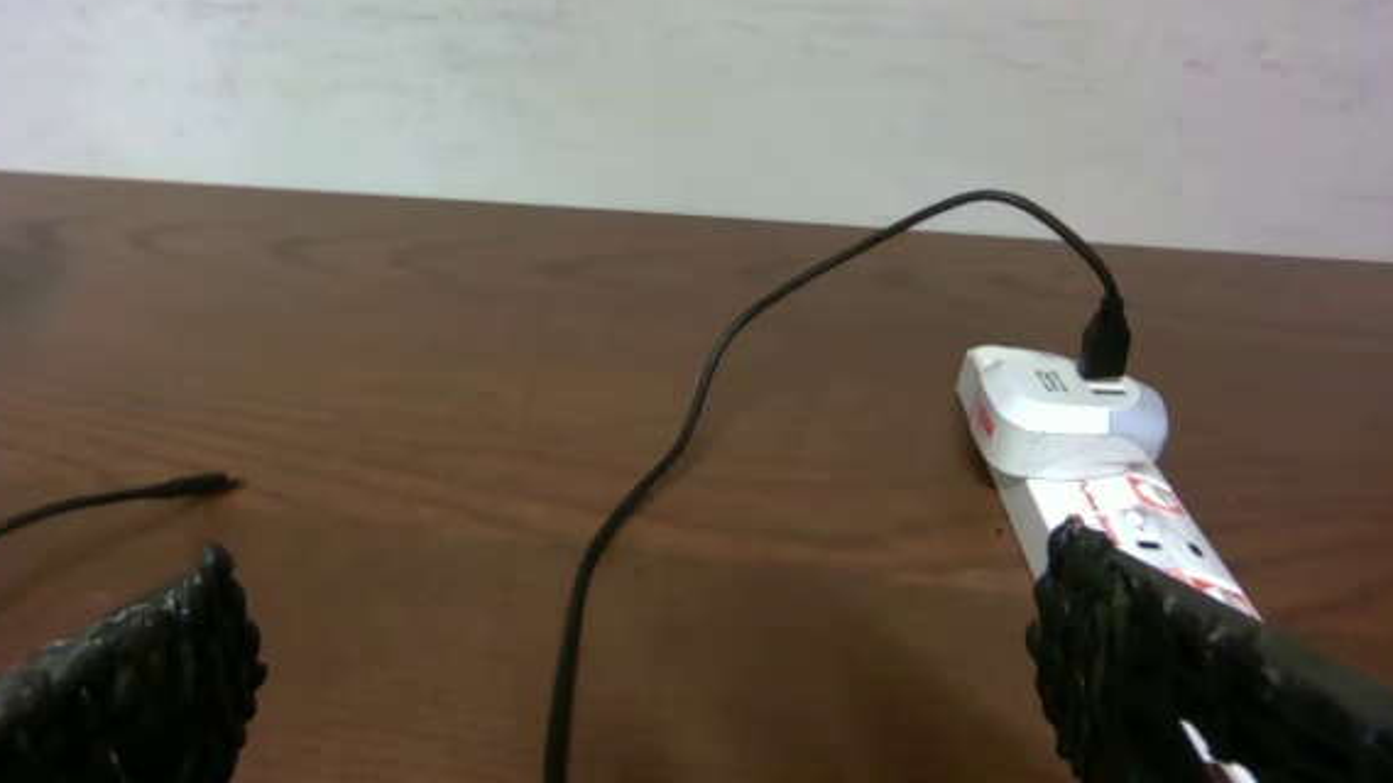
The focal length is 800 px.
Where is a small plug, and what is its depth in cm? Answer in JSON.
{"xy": [1105, 341], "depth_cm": 32.9}
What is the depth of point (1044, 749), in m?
0.25
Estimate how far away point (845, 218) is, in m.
0.60
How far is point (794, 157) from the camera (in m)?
0.58
